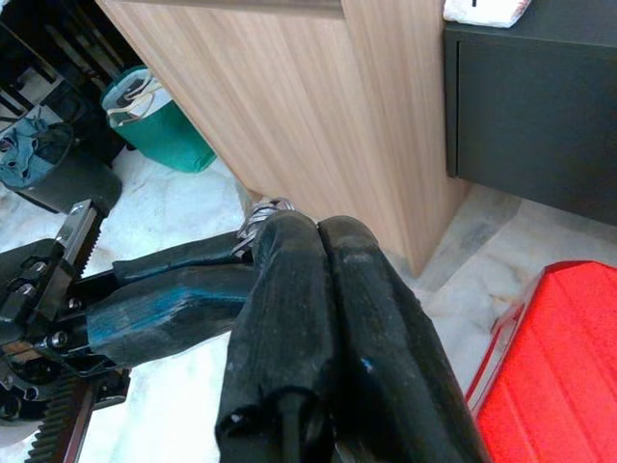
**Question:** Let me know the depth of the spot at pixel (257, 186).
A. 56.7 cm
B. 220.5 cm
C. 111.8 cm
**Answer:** C

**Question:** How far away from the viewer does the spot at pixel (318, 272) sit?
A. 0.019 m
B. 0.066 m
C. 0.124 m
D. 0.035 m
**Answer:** B

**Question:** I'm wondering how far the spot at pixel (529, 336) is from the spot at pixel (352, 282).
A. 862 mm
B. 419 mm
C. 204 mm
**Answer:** B

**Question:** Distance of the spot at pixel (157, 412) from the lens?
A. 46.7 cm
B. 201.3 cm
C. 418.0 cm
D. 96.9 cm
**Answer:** D

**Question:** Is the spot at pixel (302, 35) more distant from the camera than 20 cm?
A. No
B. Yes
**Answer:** B

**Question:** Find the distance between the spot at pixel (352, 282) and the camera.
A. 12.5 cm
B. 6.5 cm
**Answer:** B

